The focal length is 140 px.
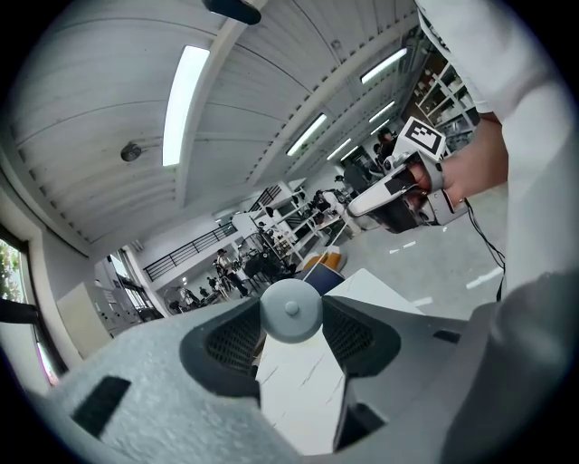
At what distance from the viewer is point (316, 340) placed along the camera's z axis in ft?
1.589

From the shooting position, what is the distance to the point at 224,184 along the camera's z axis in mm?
2984

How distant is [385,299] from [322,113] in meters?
3.001

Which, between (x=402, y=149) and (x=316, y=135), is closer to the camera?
(x=402, y=149)

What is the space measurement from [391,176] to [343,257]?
253.4cm

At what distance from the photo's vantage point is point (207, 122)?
1326mm

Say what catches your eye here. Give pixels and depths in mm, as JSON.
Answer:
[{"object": "round grey tape measure", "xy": [291, 310], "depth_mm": 90}]

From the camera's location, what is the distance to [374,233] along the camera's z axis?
259.5 cm

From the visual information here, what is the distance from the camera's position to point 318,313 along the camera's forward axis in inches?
3.60

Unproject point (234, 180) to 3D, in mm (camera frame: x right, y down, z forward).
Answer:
(-1353, -1243, 3163)

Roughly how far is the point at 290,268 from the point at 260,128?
9.192ft

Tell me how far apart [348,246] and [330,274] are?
2.280 m

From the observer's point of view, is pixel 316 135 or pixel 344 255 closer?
pixel 344 255

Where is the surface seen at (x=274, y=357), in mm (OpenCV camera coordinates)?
(-69, 600, 506)

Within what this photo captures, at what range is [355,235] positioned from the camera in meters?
3.276

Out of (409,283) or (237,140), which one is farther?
(237,140)

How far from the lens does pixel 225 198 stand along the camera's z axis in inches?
120.28

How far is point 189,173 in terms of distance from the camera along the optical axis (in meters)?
1.888
